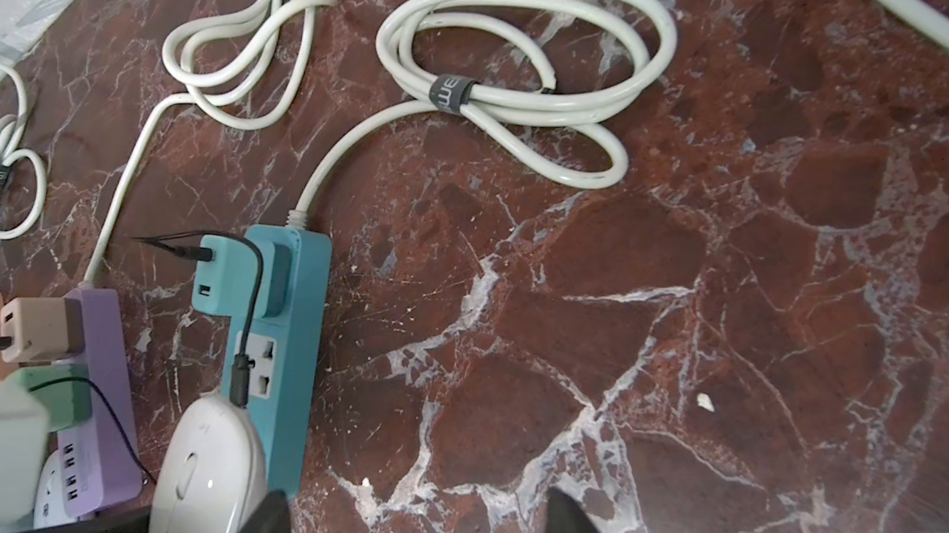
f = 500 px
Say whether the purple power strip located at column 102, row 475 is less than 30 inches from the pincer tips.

yes

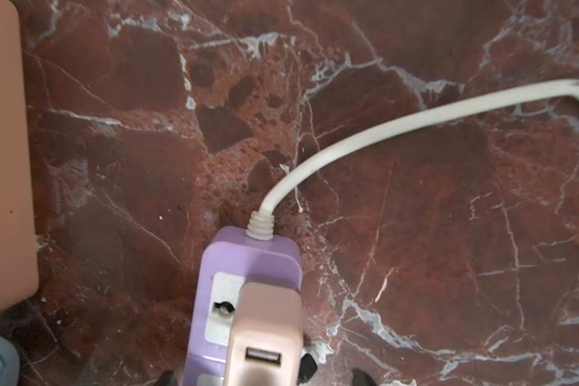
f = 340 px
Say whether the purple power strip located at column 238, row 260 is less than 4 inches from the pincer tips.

yes

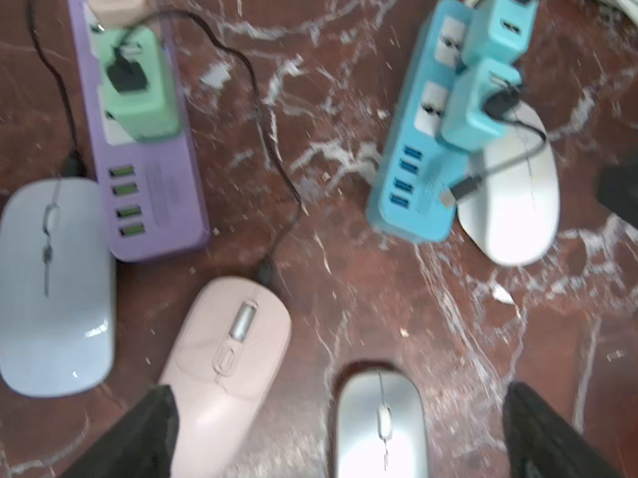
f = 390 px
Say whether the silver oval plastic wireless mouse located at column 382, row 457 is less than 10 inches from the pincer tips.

yes

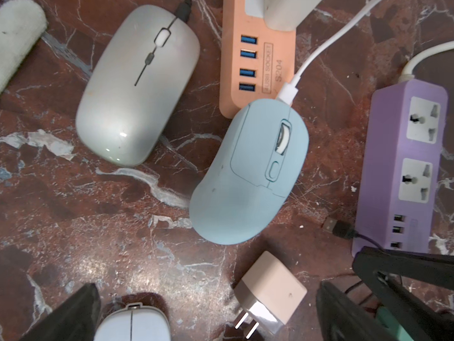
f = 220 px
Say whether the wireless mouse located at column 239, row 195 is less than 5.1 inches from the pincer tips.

yes

